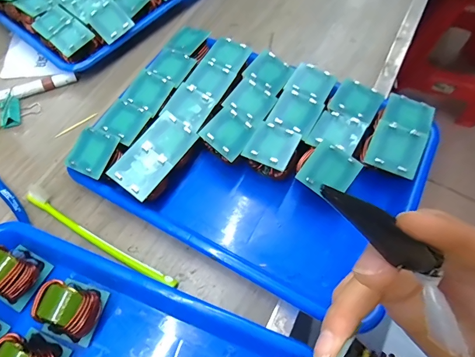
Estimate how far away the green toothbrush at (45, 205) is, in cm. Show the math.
Opposite edges: (29, 188), (174, 287)
Physical size across the line of sight ≈ 17.5 cm
Apparent size = √((174 − 29)² + (287 − 188)²) = 176 px
Focal length ≈ 340 px
Depth = focal length × physical size / apparent size = 340 × 17.5 / 176 = 33.8 cm
